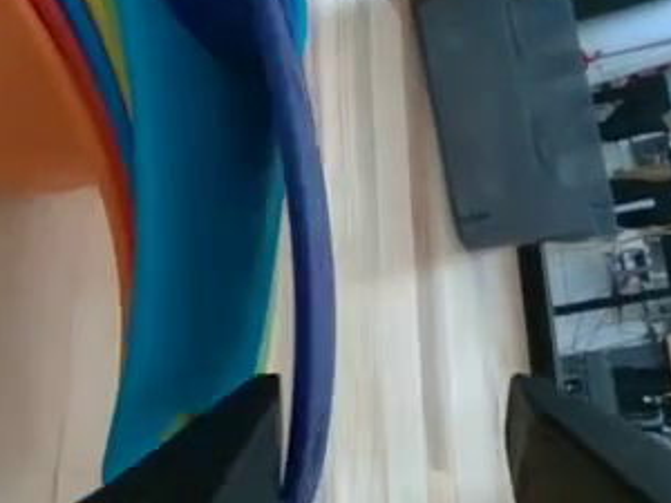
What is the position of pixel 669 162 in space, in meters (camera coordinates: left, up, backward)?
(-1.405, 0.374, -3.045)

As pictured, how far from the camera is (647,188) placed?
304.8 centimetres

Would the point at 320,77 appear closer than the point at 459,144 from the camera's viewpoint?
Yes

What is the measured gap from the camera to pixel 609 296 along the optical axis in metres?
2.963

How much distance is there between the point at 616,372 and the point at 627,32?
1560 millimetres

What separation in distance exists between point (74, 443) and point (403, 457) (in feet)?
0.632

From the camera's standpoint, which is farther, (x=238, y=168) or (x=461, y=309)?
(x=461, y=309)

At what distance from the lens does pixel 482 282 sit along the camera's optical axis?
0.522 metres

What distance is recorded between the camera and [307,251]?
9.6cm

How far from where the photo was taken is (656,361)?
2.812 m

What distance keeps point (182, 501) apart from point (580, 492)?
0.145 feet

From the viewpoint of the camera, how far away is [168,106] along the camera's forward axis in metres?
0.104

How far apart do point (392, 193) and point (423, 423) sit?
0.123m

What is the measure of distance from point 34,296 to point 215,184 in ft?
0.235

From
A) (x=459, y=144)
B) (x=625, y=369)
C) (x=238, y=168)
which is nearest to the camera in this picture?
(x=238, y=168)

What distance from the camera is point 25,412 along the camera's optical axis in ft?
0.485

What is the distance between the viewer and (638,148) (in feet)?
10.417

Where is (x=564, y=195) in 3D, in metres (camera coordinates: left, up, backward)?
(-0.140, 0.034, -0.443)

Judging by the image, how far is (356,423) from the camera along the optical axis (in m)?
0.287

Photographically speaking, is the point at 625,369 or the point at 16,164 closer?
the point at 16,164

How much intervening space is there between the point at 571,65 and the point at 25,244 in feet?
1.354

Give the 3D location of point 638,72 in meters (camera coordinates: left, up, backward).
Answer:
(-1.447, 0.852, -3.475)

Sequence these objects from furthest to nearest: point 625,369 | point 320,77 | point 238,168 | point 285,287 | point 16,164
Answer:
point 625,369 > point 320,77 > point 285,287 > point 16,164 > point 238,168
